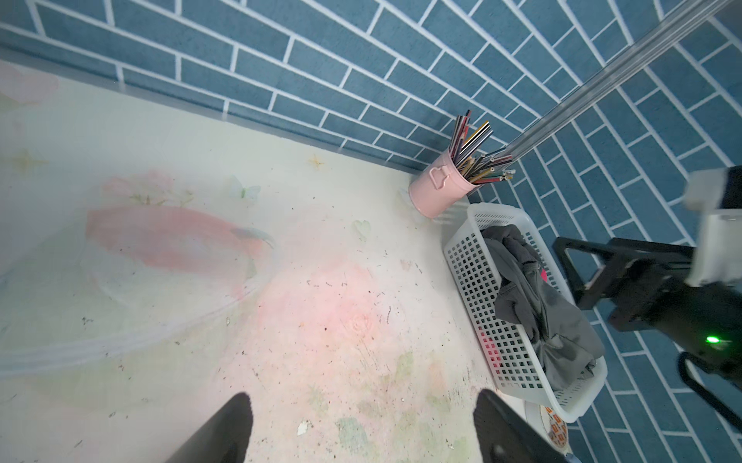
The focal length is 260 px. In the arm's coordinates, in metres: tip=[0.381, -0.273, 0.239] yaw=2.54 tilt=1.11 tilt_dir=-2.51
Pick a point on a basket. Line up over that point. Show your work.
Basket: pixel (516, 369)
Spot straight below the gripper: (230, 413)
Offset right in the image ≈ 0.412 m
Offset up in the image ≈ 0.059 m
Image right, in the arm's axes = (cos(yaw), sin(yaw)) = (cos(2.54), sin(2.54)) = (-0.824, 0.566)
Image up, in the arm's axes = (-sin(yaw), cos(yaw)) = (-0.566, -0.824)
Move = offset right × image right + offset up × image up = 0.412 × (-0.824, 0.566) + 0.059 × (-0.566, -0.824) = (-0.373, 0.185) m
Goal = tip + move = (0.381, -0.273) + (-0.373, 0.185) = (0.008, -0.088) m
Length of the move = √((-0.373)² + 0.185²) = 0.416 m
Lined up already (within 0.02 m)? 0.416 ≥ 0.02, so no
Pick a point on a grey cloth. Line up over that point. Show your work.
Grey cloth: pixel (529, 304)
Spot straight below the gripper: (230, 413)
Offset right in the image ≈ 0.372 m
Offset up in the image ≈ 0.134 m
Image right, in the arm's axes = (cos(yaw), sin(yaw)) = (cos(2.54), sin(2.54)) = (-0.824, 0.566)
Image up, in the arm's axes = (-sin(yaw), cos(yaw)) = (-0.566, -0.824)
Move = offset right × image right + offset up × image up = 0.372 × (-0.824, 0.566) + 0.134 × (-0.566, -0.824) = (-0.382, 0.100) m
Goal = tip + move = (0.381, -0.273) + (-0.382, 0.100) = (-0.001, -0.173) m
Length of the move = √((-0.382)² + 0.100²) = 0.395 m
Lined up already (within 0.02 m)? 0.395 ≥ 0.02, so no
